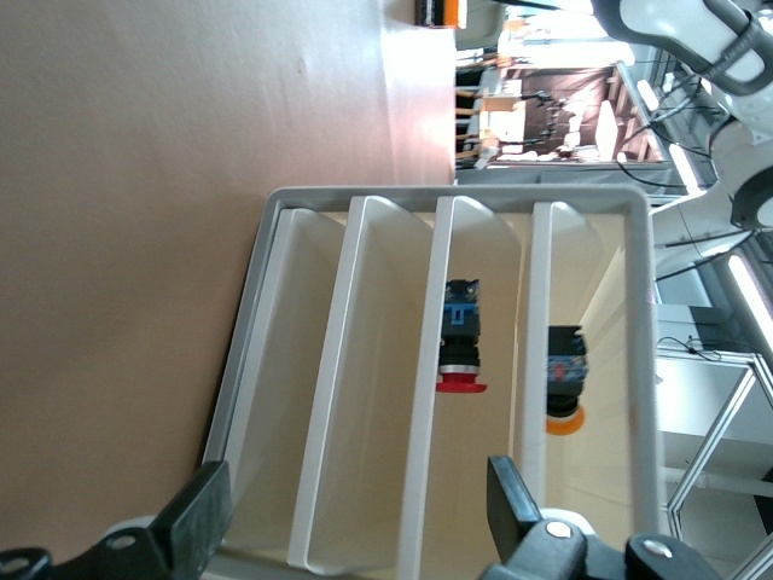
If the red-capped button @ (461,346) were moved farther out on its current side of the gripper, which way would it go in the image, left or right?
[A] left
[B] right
B
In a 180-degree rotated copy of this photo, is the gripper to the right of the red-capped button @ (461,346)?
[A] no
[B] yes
B
